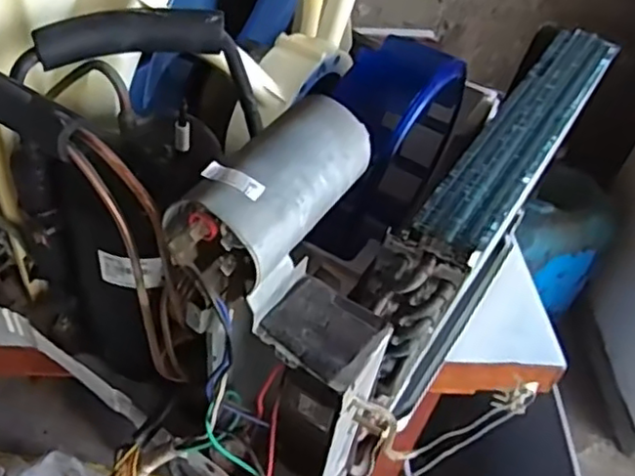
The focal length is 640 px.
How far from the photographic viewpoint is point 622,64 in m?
1.410

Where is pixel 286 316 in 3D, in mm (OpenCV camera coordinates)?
(-19, 39, 322)

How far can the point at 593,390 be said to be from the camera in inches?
57.22

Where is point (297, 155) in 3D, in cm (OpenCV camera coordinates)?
(-1.3, -3.9, 30.8)

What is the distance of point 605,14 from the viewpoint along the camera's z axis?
1.360 m

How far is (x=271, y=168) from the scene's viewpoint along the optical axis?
0.978ft

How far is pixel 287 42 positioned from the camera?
49.9 centimetres

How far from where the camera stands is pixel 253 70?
1.521ft

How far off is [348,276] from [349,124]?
140 millimetres

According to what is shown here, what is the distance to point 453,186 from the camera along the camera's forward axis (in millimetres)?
393

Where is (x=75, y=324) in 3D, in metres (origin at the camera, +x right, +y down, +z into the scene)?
(-0.203, 0.071, 0.502)

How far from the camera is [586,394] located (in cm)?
147.0

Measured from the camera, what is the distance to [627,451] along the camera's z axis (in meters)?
1.359
